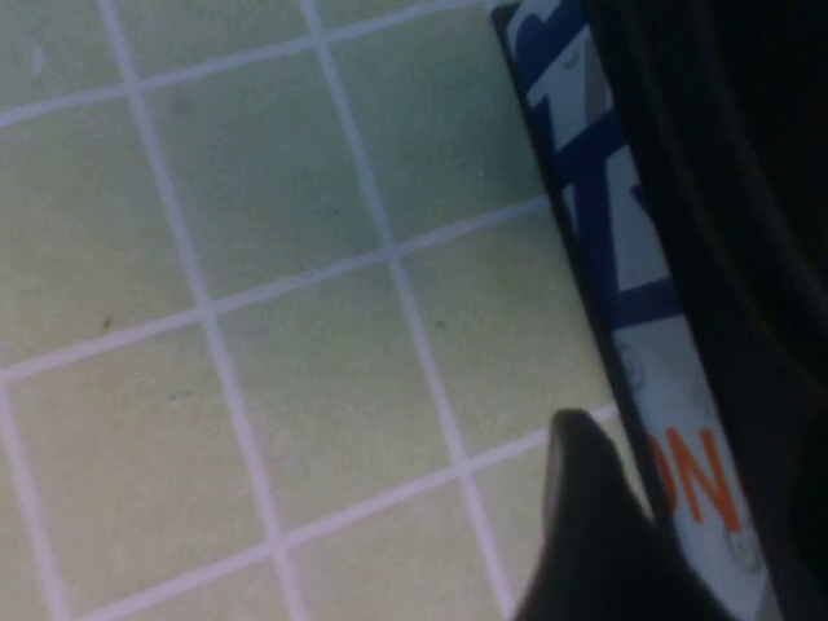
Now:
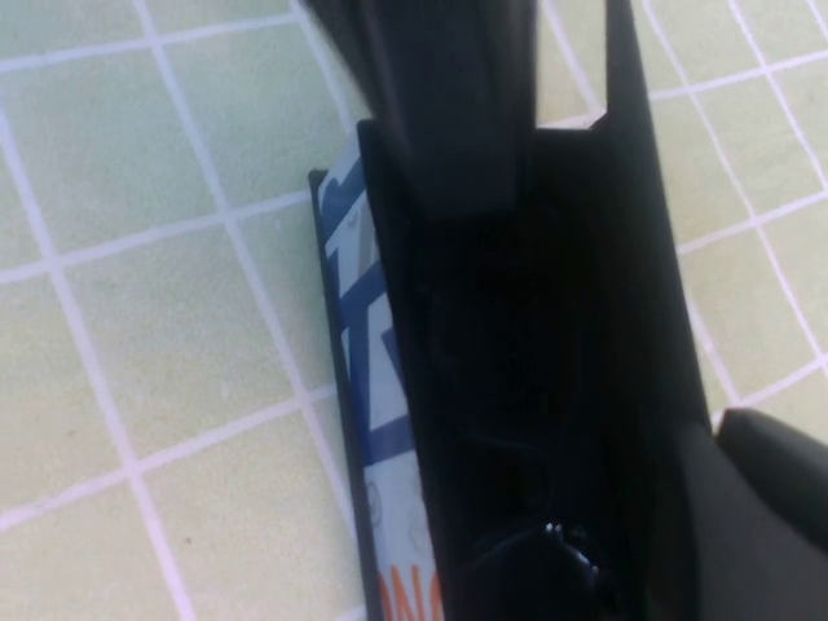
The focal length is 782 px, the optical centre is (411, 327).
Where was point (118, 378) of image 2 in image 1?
[375, 162]
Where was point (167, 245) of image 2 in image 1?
[422, 24]
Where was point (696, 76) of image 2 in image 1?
out of view
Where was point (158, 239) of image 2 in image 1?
[413, 18]
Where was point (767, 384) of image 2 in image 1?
out of view
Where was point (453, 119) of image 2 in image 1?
out of view
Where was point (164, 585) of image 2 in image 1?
[419, 366]
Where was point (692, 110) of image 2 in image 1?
out of view
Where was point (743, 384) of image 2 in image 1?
out of view
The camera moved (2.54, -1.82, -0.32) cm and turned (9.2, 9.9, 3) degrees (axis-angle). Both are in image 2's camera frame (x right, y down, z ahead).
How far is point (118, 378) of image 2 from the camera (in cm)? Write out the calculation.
In image 1: (375, 162)
Lens distortion: small
Without the rotation = (375, 162) rotated by (-9.2, -9.9, -3) degrees = (234, 293)
Parallax in x = 234 − 118 = 116 px
Pixels from centre = 234 − 411 = -177 px
Depth = (focal length × move right − pixels from centre × move ahead) ÷ parallax = (782 × 2.54 − (-177) × (-0.32)) ÷ 116 = (1986.28 − 56.64) ÷ 116 = 1929.64 ÷ 116 = 16.6 cm
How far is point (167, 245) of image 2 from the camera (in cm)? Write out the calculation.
In image 1: (422, 24)
Lens distortion: small
Without the rotation = (422, 24) rotated by (-9.2, -9.9, -3) degrees = (276, 161)
Parallax in x = 276 − 167 = 109 px
Pixels from centre = 276 − 411 = -135 px
Depth = (focal length × move right − pixels from centre × move ahead) ÷ parallax = (782 × 2.54 − (-135) × (-0.32)) ÷ 109 = (1986.28 − 43.2) ÷ 109 = 1943.08 ÷ 109 = 17.8 cm
